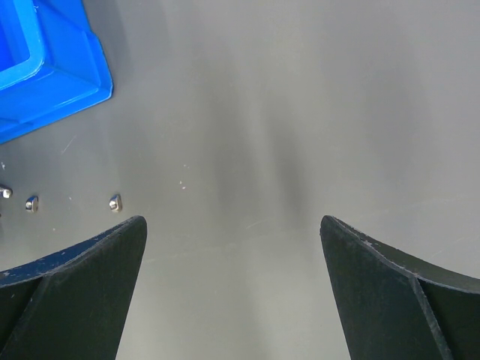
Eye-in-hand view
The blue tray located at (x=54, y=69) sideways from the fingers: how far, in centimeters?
left 11.8 cm
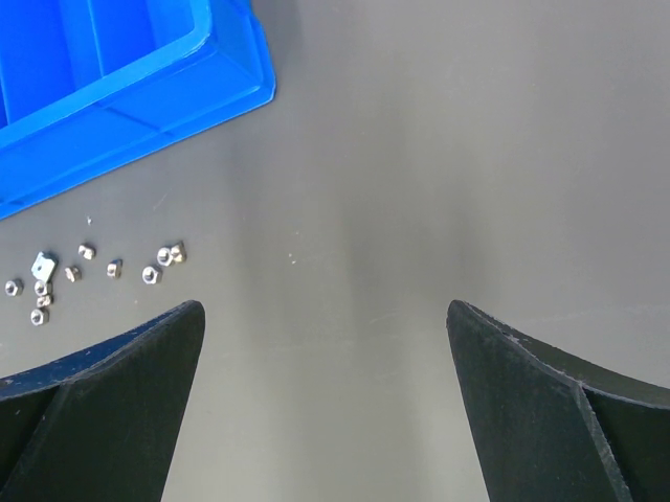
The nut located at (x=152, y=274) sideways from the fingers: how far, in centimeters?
left 13.2 cm
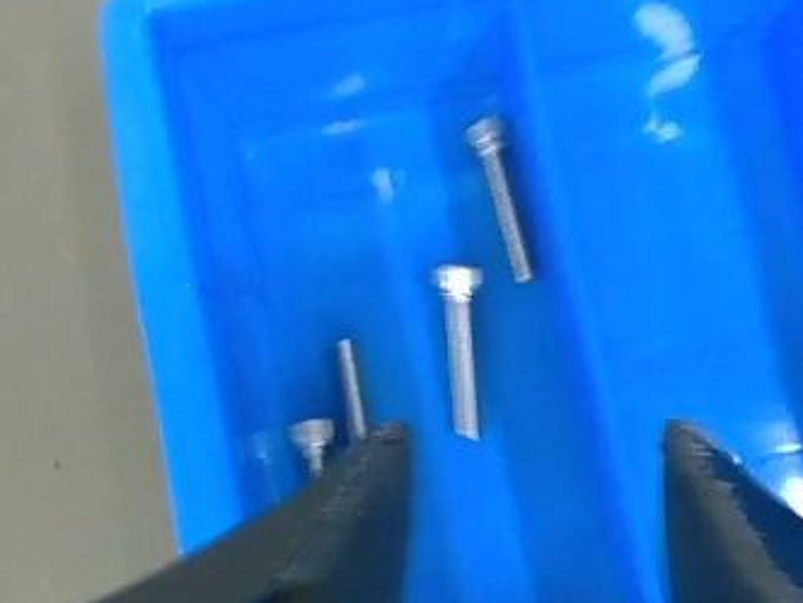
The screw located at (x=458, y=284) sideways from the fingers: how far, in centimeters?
left 2.1 cm
